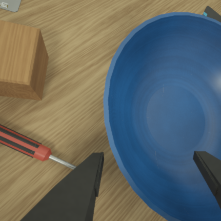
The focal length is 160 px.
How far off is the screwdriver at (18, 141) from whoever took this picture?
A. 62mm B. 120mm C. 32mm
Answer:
B
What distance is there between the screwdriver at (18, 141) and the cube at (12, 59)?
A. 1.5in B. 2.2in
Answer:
B
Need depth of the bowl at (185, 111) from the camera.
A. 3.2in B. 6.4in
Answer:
B
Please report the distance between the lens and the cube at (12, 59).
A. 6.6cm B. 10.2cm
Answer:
B
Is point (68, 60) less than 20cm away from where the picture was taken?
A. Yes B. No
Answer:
A
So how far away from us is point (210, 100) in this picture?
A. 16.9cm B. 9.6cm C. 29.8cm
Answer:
A
